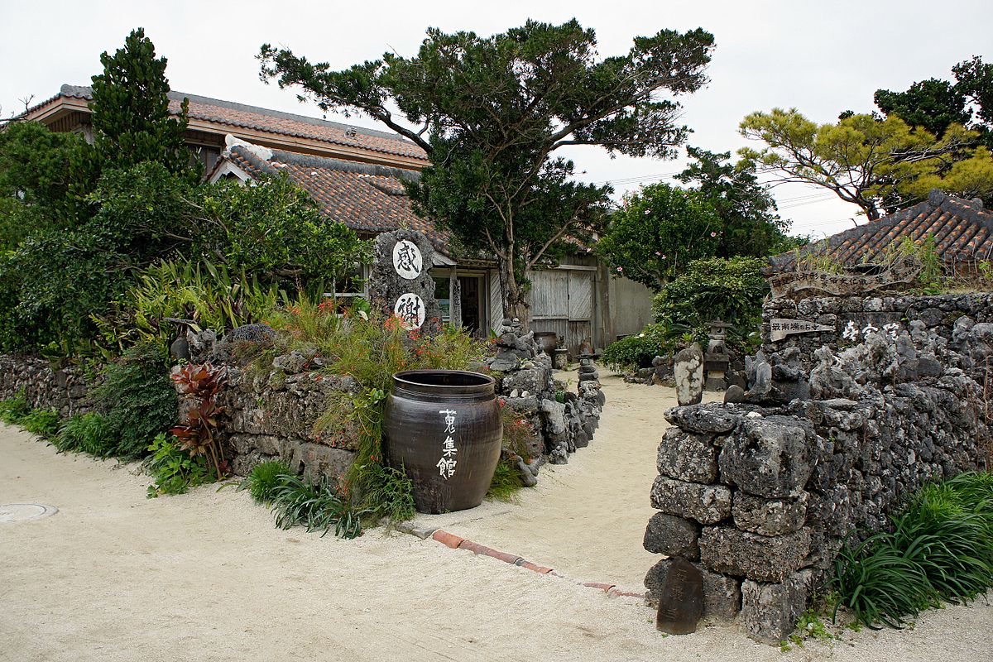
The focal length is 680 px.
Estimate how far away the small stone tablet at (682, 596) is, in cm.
351.4
